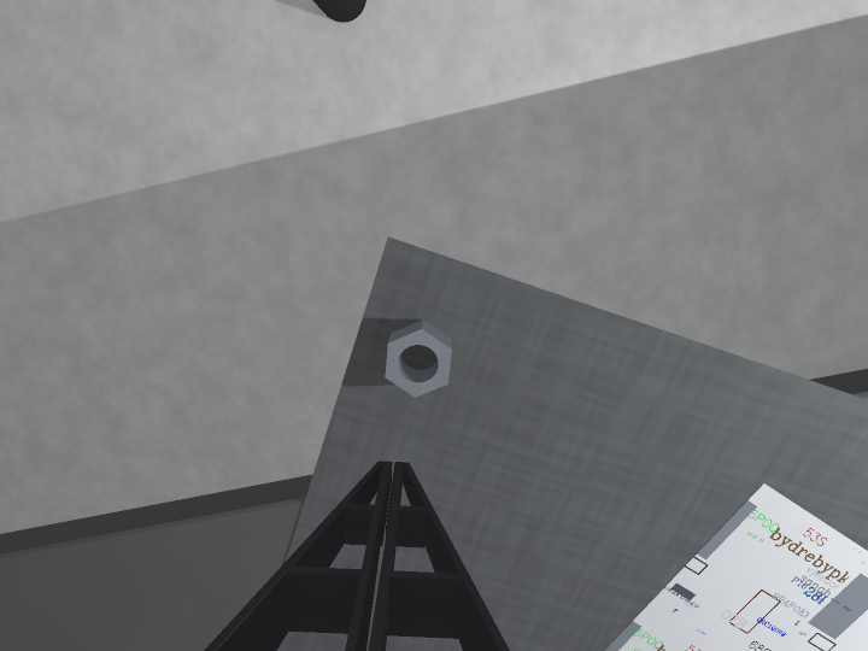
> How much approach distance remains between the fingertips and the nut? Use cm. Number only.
12.6
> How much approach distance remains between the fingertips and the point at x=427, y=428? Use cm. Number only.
13.5
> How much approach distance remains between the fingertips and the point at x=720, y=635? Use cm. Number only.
13.0
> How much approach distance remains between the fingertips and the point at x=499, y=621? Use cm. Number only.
13.2
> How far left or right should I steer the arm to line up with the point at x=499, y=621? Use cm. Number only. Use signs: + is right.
5.1
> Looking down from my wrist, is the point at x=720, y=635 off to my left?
no
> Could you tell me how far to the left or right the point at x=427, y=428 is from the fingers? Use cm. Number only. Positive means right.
0.7
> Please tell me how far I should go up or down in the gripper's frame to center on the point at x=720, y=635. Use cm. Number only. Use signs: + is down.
19.6
